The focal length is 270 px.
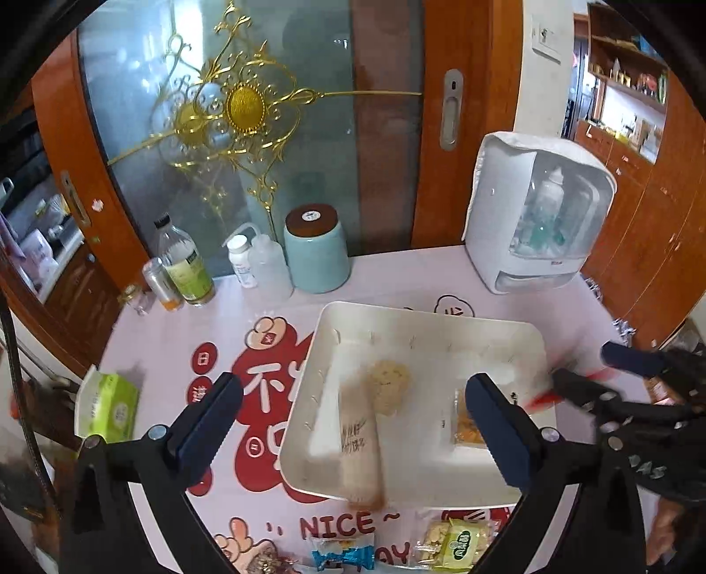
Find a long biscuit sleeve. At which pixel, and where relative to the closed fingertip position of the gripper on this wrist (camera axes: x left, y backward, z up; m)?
(360, 446), offset (-0.010, -0.138, -0.127)

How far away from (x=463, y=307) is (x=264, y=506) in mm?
451

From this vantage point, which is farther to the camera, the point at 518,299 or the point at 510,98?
the point at 518,299

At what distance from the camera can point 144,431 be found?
0.32m

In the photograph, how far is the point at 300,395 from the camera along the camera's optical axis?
11.42 inches

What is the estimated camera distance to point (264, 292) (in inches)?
18.74

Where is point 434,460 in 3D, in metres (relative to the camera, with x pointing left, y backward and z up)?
(-0.109, -0.297, -0.210)

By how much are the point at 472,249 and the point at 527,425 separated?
0.49 metres

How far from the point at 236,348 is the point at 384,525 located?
35.4 centimetres

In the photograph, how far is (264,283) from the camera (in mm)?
457

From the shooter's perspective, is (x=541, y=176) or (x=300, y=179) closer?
(x=541, y=176)

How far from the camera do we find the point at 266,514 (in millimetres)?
255

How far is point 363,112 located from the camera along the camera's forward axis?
38.4cm

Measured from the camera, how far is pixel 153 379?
15.04 inches

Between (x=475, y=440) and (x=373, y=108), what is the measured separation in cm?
52.5

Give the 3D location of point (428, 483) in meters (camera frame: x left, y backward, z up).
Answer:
(-0.097, -0.275, -0.231)

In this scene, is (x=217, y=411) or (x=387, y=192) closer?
(x=217, y=411)

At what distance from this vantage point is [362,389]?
343mm
